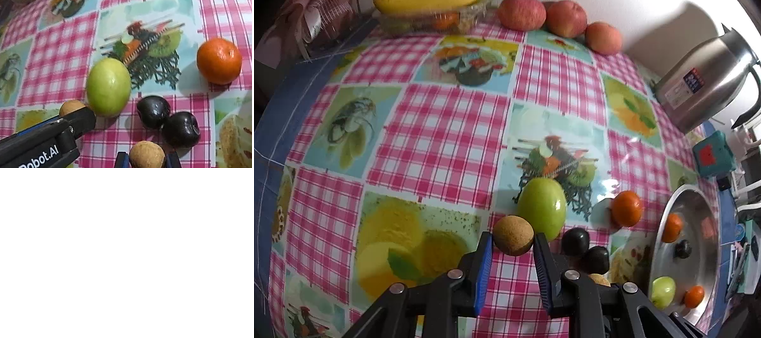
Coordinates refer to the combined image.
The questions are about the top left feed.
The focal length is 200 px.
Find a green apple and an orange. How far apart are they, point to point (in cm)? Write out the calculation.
Green apple: pixel (108, 86), depth ≈ 15.2 cm
Orange: pixel (219, 61), depth ≈ 13.3 cm
Difference across the image ≈ 8.3 cm
Depth difference = 15.2 − 13.3 = 1.9 cm
Total distance = √(difference across the image² + depth difference²) = √(8.3² + 1.9²) = 8.5 cm
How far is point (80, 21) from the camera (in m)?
0.238
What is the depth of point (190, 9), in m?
0.186
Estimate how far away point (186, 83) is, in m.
0.167
